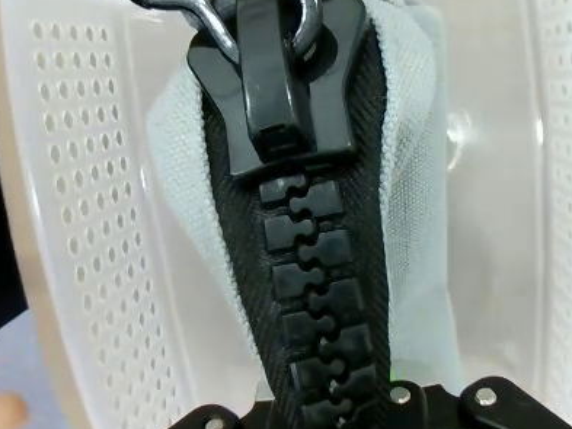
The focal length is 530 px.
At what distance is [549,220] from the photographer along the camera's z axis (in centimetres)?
22.1

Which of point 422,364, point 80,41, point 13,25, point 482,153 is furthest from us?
point 482,153

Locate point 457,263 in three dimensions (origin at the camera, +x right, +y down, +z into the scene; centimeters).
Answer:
(7.9, 2.3, 23.4)

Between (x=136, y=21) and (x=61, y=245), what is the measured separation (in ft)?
0.362

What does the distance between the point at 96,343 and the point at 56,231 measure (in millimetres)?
50

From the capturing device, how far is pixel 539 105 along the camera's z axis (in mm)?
211

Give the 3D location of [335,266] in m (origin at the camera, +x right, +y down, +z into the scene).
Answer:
(0.008, 0.008, 0.082)

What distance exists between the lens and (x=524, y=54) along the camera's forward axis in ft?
0.679

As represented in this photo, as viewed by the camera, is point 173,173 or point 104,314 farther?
point 104,314

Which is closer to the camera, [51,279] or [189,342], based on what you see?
[51,279]

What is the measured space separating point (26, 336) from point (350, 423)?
159.5 centimetres

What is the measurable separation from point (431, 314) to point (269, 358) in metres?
0.072

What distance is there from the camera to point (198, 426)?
100 mm

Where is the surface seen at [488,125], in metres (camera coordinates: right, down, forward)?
(0.089, -0.038, 0.217)

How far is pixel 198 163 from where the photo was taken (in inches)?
3.63

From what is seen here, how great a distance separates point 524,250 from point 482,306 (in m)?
0.033

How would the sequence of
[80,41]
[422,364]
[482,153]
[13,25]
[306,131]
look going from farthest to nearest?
[482,153] → [80,41] → [13,25] → [422,364] → [306,131]

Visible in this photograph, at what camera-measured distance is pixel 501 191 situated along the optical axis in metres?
0.223

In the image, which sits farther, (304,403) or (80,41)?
(80,41)

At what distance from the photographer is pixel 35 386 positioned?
1.467 meters

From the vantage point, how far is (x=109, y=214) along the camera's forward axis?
220 mm

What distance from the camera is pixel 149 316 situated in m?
0.247

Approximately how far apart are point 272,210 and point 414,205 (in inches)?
1.83
